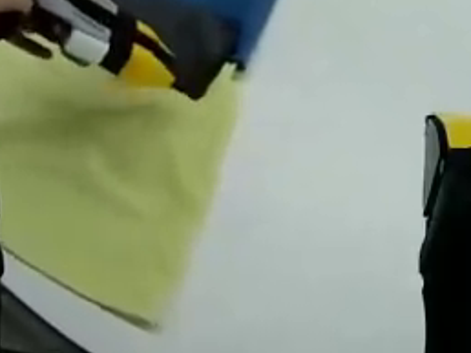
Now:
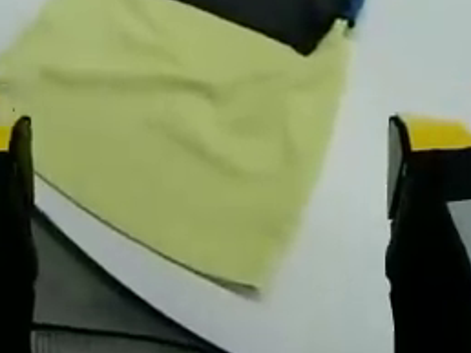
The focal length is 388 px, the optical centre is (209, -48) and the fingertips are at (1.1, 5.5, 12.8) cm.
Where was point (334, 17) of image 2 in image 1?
[223, 61]
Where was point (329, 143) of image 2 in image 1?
[216, 185]
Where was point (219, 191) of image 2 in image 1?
[118, 230]
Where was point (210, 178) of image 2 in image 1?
[110, 218]
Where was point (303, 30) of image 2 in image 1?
[195, 75]
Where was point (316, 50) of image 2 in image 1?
[206, 94]
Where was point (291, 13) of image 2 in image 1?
[185, 59]
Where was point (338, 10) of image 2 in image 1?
[227, 53]
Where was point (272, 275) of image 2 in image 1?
[168, 308]
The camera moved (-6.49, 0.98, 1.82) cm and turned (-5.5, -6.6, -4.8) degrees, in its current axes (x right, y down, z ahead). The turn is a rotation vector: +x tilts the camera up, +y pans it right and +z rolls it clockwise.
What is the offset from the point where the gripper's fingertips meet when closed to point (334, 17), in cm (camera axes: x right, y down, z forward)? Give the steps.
Match in image 1: (223, 61)
Lens distortion: too large to triangulate
Depth by eye ≈ 33.6 cm
Right of the camera ≈ 11.3 cm
Down from the camera ≈ 5.9 cm
From the fingertips = (right, down, depth) - fingertips = (11.3, 5.9, 33.6) - (1.1, 5.5, 12.8) = (10.2, 0.4, 20.8) cm
Would closing now pinch that exact spot? no
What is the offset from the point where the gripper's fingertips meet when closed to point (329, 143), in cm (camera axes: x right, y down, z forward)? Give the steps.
Match in image 1: (216, 185)
Lens distortion: too large to triangulate
Depth by eye ≈ 25.2 cm
Right of the camera ≈ 8.8 cm
Down from the camera ≈ 14.1 cm
From the fingertips = (right, down, depth) - fingertips = (8.8, 14.1, 25.2) - (1.1, 5.5, 12.8) = (7.7, 8.6, 12.4) cm
Would closing now pinch that exact spot? no
